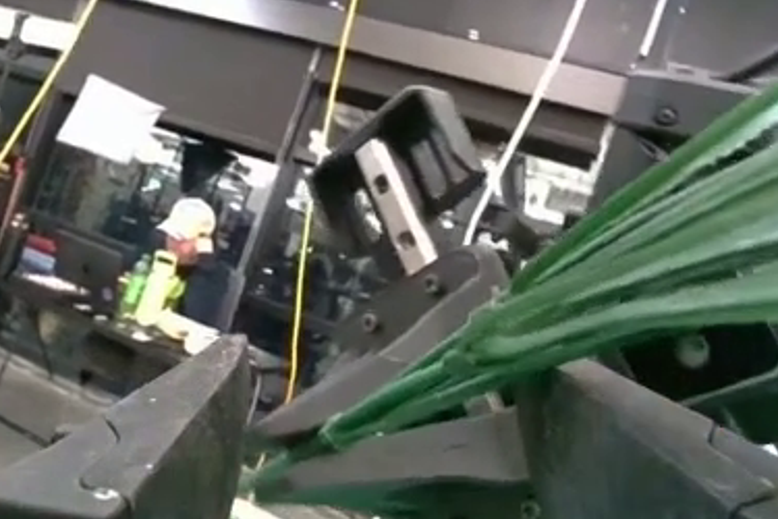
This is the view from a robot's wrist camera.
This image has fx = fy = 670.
### I'm teleoperating. How do I nudge the gripper in its own frame to get to the thin green flower stalks at pixel (720, 275)?
(A) left 3.9 centimeters / up 2.6 centimeters / back 2.1 centimeters (B) left 3.9 centimeters / down 2.6 centimeters / back 2.1 centimeters (C) right 3.9 centimeters / up 2.6 centimeters / back 2.1 centimeters (D) right 3.9 centimeters / down 2.6 centimeters / back 2.1 centimeters
C

